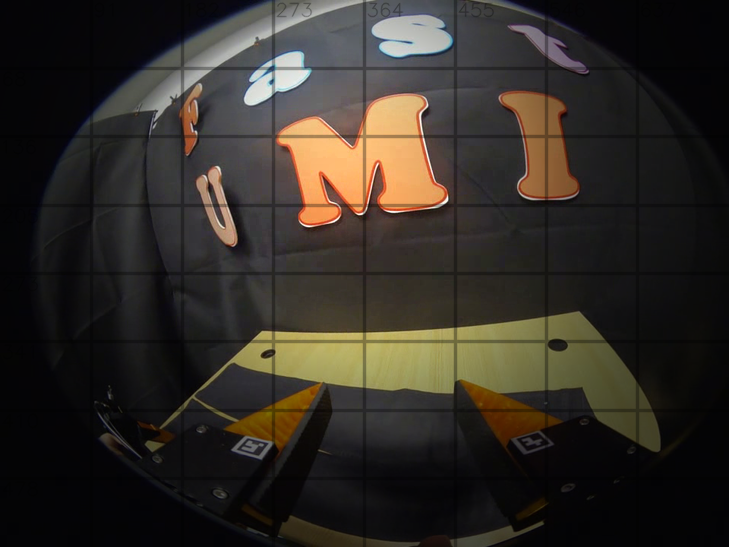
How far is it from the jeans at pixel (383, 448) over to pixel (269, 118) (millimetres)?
Roughly 886 mm

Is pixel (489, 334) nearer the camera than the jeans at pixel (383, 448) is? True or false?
False

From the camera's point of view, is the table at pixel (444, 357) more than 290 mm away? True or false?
True

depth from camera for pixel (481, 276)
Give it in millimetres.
Roughly 557 mm

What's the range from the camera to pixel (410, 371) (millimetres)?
Roughly 535 mm

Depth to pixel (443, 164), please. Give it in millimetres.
Roughly 448 mm

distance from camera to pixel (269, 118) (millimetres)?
Roughly 499 mm

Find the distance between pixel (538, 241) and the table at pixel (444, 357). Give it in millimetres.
Roughly 401 mm

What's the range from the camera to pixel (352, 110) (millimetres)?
Roughly 437 mm

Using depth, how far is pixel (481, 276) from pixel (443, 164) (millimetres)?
Roughly 319 mm

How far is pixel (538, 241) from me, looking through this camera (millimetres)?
Roughly 474 mm

